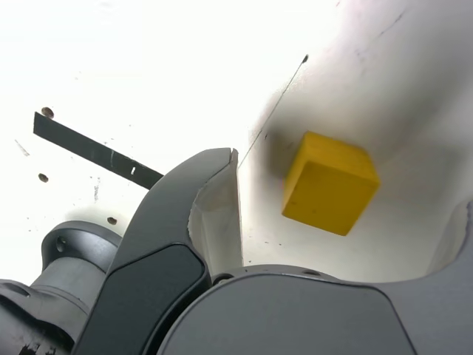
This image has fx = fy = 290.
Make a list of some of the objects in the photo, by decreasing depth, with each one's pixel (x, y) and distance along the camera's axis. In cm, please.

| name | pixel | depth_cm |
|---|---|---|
| black tape strip | [45, 127] | 21.4 |
| yellow cube | [329, 183] | 15.1 |

